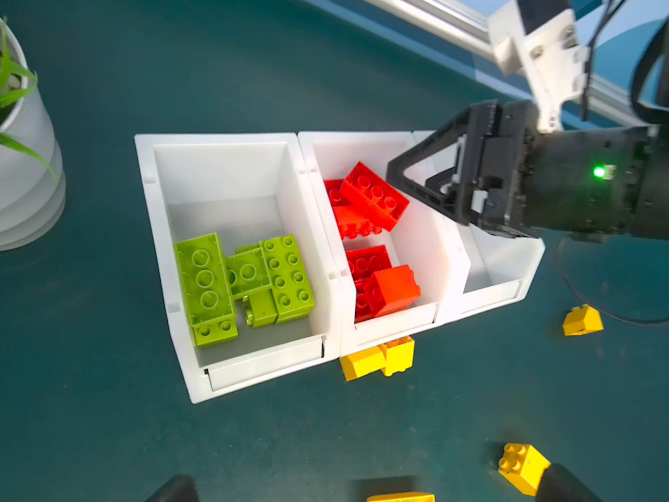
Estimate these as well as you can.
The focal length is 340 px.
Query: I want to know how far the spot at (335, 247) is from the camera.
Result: Approximately 0.278 metres
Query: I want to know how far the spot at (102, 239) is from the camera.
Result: Approximately 0.303 metres
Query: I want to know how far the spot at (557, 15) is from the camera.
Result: Approximately 0.200 metres
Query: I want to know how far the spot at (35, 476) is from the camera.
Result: Approximately 0.232 metres
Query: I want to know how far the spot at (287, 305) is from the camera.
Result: Approximately 0.284 metres
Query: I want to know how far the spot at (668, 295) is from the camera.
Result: Approximately 0.521 metres
